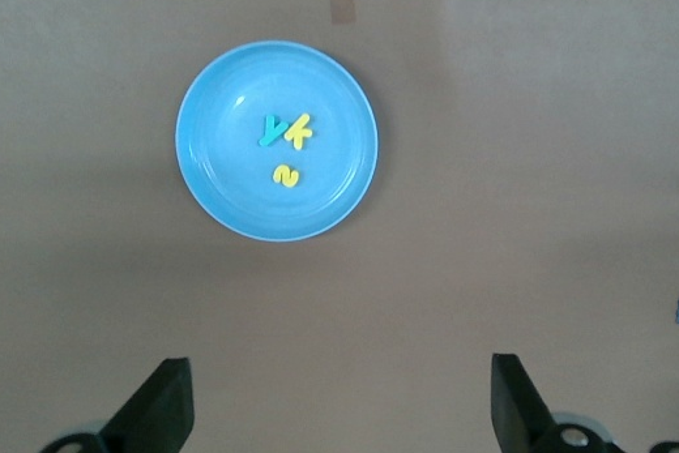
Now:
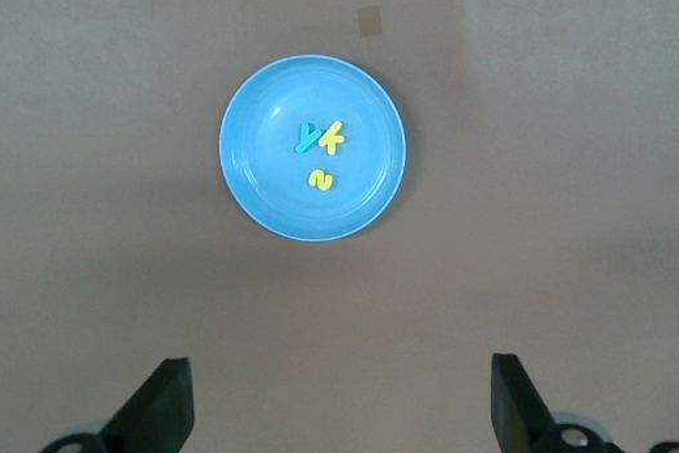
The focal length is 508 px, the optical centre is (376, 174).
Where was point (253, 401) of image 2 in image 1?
[209, 409]
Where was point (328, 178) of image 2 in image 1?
[294, 174]
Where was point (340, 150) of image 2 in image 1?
[307, 145]
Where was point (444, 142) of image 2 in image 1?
[418, 140]
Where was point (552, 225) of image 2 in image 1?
[527, 228]
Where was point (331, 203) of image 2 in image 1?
[296, 200]
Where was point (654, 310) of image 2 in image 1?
[625, 315]
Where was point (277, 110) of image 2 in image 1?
[240, 99]
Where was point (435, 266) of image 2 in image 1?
[405, 269]
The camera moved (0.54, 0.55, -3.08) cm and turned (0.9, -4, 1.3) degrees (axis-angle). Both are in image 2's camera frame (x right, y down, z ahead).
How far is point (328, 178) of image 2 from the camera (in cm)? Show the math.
In image 1: (294, 174)
Lens distortion: small
Corrected for the turn = (294, 174) rotated by (-0.9, 4, -1.3) degrees = (330, 183)
Shift in y = 183 - 178 = 5 px, too small to triangulate
Depth by eye ≈ 55.1 cm
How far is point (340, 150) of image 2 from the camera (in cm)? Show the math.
In image 1: (307, 145)
Lens distortion: small
Corrected for the turn = (307, 145) rotated by (-0.9, 4, -1.3) degrees = (342, 154)
Shift in y = 154 - 150 = 4 px, too small to triangulate
Depth by eye ≈ 55.0 cm
